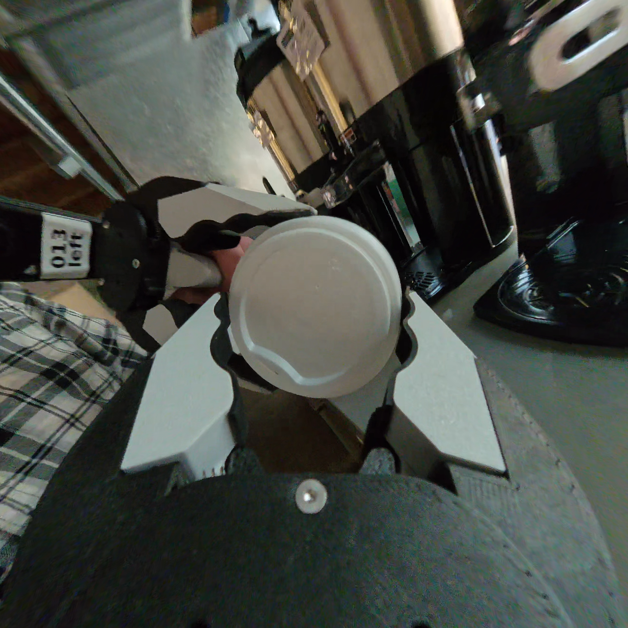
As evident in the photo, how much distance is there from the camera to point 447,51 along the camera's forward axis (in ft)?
1.174

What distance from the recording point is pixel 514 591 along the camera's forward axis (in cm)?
3.9

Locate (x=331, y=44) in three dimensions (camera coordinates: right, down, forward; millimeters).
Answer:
(25, -380, 373)

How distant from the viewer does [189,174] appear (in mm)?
1059

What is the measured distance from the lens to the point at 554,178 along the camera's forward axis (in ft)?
1.172

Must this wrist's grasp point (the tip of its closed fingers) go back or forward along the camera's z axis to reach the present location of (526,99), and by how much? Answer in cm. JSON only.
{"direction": "forward", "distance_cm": 5.6}

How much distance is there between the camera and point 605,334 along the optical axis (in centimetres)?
24.2

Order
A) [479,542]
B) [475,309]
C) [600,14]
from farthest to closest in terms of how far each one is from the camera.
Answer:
[475,309], [600,14], [479,542]

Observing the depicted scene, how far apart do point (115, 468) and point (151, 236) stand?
0.498ft

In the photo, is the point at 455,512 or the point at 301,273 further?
the point at 301,273

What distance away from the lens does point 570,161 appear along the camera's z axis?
344 millimetres

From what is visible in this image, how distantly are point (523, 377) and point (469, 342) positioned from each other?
8.0 cm

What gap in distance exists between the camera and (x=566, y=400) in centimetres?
22.9

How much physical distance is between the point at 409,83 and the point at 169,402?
48.5 centimetres

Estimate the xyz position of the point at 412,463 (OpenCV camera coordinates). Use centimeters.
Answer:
(2.6, 3.9, 6.9)

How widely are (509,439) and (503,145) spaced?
0.438m

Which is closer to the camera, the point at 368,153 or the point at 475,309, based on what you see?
the point at 475,309

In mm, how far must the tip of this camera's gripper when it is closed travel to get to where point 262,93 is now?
630

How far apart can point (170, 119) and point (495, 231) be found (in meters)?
1.184

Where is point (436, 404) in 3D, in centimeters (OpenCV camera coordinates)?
(3.3, 2.5, 7.2)

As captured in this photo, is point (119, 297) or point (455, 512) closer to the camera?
point (455, 512)

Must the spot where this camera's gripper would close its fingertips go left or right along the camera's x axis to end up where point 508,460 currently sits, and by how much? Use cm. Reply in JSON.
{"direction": "right", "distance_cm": 4.3}

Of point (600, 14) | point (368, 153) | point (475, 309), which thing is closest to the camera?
point (600, 14)

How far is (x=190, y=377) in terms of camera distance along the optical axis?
0.079 meters

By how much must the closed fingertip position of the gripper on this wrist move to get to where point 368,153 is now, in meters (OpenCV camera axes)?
(0.083, -0.233, 0.255)

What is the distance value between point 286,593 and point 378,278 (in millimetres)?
100

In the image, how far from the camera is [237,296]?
0.432 ft
